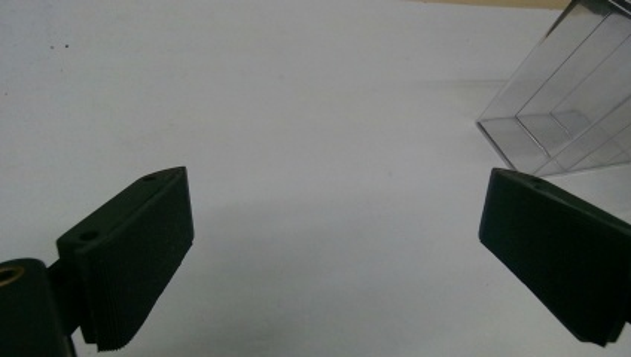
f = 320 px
(1) distance from camera to the spot at pixel x=575, y=18 in mm?
Solution: approx. 183 mm
(2) Pick the farther one: the spot at pixel x=468, y=316 or the spot at pixel x=307, y=98.
Solution: the spot at pixel x=307, y=98
(3) Distance of the spot at pixel x=234, y=33 from the lens in mm?
Solution: approx. 254 mm
(4) What's the range from the camera to the spot at pixel x=216, y=40 in mm?
Solution: approx. 243 mm
(5) Is it the spot at pixel x=305, y=149 or the spot at pixel x=331, y=78 that's closer to the camera?
Solution: the spot at pixel x=305, y=149
